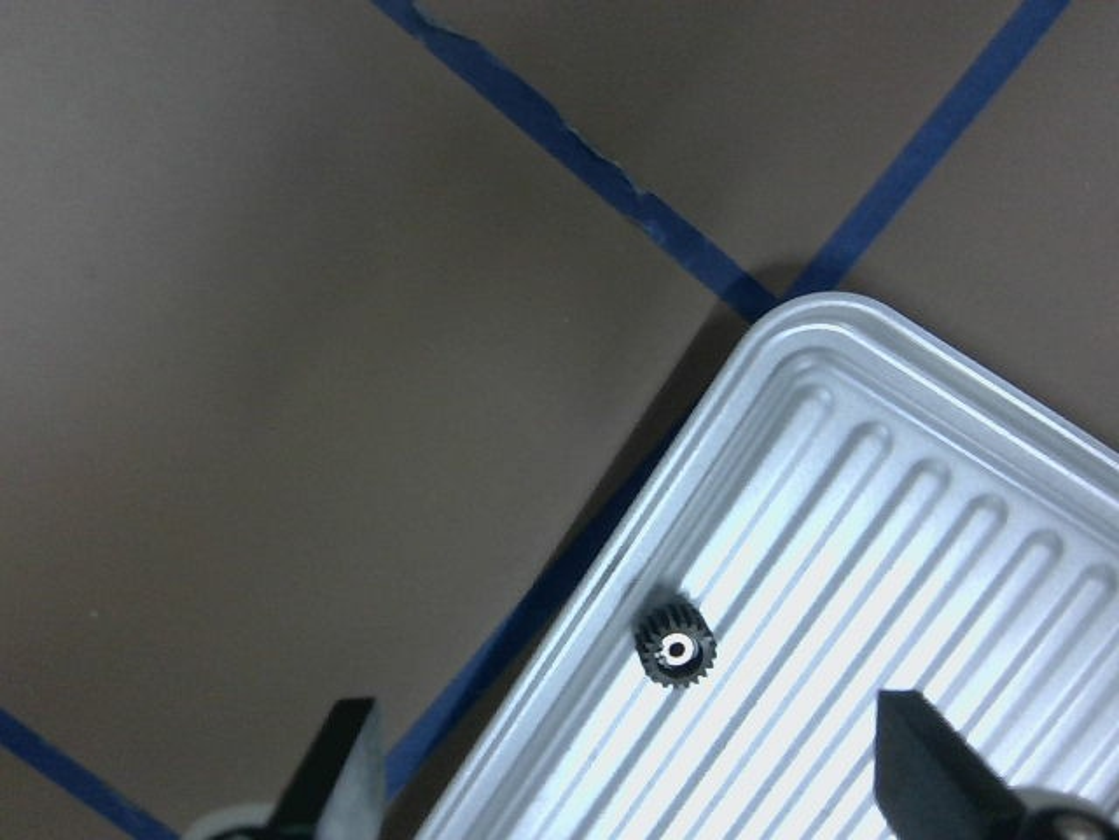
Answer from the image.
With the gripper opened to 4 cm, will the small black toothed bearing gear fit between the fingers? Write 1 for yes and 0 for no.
1
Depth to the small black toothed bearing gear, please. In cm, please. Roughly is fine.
about 23 cm
